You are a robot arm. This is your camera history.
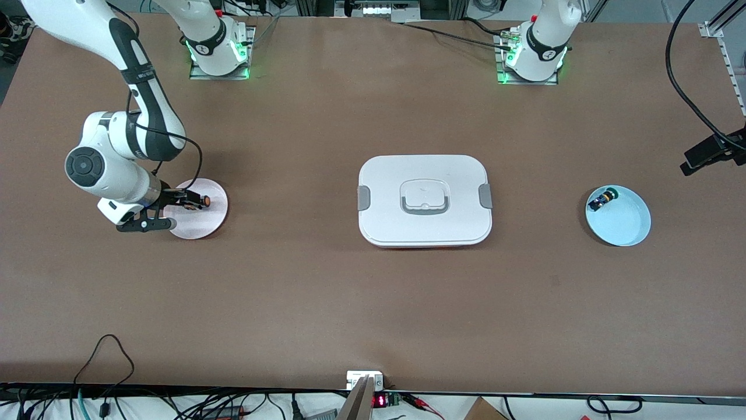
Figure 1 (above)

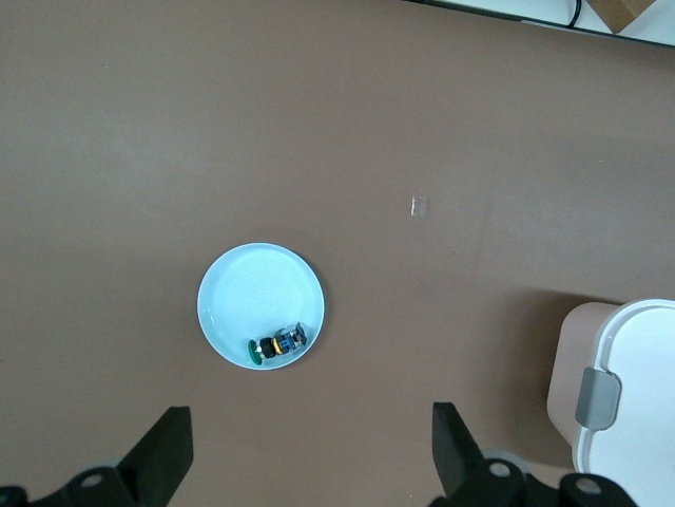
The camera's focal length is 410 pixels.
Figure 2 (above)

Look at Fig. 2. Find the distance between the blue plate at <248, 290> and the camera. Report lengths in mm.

About 605 mm from the camera.

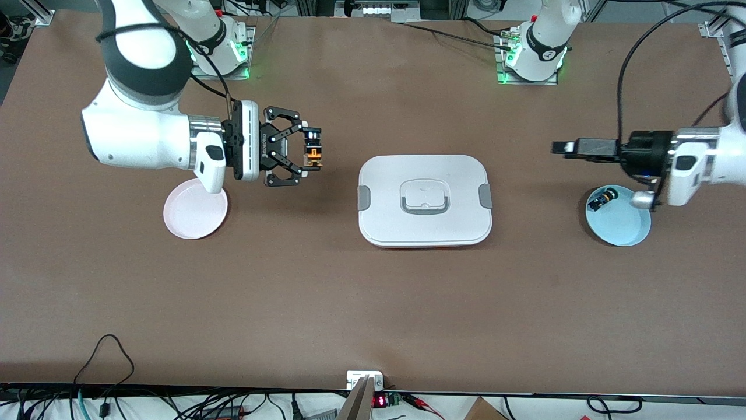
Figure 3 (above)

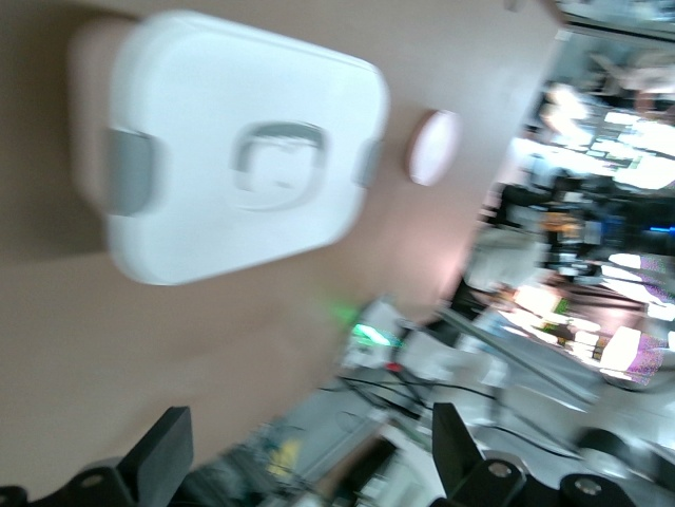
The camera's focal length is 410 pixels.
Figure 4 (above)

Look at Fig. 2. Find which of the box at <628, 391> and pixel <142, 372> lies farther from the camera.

The more distant is pixel <142, 372>.

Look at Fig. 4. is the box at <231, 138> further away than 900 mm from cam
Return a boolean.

false

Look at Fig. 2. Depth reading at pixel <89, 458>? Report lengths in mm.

I'd say 630 mm.

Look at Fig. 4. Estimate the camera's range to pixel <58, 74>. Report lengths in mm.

Its depth is about 376 mm.

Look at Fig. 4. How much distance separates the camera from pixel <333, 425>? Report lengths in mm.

That's 1246 mm.

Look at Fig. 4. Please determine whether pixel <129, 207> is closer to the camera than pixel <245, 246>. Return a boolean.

true

